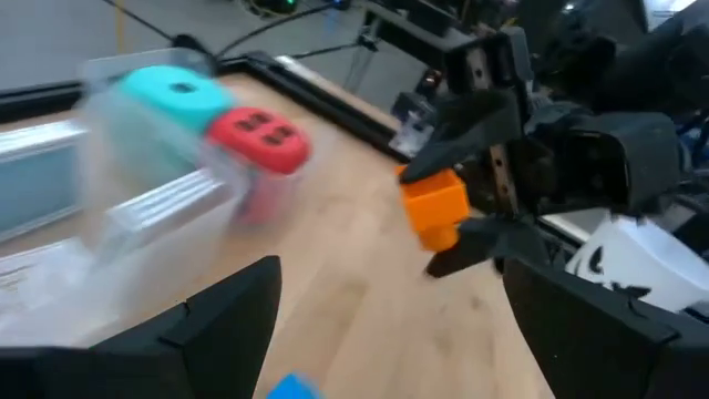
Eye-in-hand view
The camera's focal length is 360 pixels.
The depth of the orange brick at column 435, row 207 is 199mm.
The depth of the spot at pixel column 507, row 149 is 240mm.
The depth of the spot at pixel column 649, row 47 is 221mm.
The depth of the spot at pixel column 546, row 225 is 610mm.
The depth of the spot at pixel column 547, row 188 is 234mm.
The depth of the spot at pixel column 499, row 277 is 451mm.
